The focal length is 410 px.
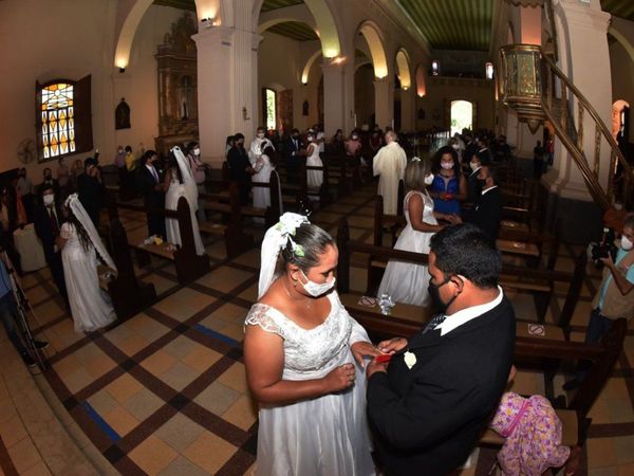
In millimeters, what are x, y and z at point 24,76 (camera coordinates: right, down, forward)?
(-7874, -4343, 11023)

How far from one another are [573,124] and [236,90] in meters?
7.26

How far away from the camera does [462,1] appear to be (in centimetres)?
1756

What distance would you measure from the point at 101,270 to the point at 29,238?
7.63ft

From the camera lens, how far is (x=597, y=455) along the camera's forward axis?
2.92 metres

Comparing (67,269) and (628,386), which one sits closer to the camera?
(628,386)

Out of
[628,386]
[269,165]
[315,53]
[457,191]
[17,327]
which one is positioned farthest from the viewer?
[315,53]

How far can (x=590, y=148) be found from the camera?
741 centimetres

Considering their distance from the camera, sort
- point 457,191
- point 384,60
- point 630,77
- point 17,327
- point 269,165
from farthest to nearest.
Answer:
point 384,60 → point 630,77 → point 269,165 → point 457,191 → point 17,327

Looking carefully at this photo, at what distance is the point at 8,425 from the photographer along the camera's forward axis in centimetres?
342

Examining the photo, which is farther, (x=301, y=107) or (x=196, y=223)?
(x=301, y=107)

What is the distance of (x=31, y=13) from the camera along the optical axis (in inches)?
432

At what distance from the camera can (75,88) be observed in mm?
12609

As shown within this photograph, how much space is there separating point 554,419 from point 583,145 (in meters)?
6.77

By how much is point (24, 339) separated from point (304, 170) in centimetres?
606

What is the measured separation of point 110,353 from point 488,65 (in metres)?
28.5

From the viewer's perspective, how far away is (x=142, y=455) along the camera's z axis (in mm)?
3098

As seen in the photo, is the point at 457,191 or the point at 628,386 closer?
the point at 628,386

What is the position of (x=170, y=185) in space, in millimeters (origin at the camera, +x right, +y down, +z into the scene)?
(-2419, -865, 6762)

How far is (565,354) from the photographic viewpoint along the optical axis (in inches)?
104

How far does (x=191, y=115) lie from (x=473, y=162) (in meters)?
14.9

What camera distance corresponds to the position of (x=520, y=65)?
673 cm

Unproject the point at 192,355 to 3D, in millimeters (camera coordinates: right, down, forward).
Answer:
(-1303, 1237, 4293)
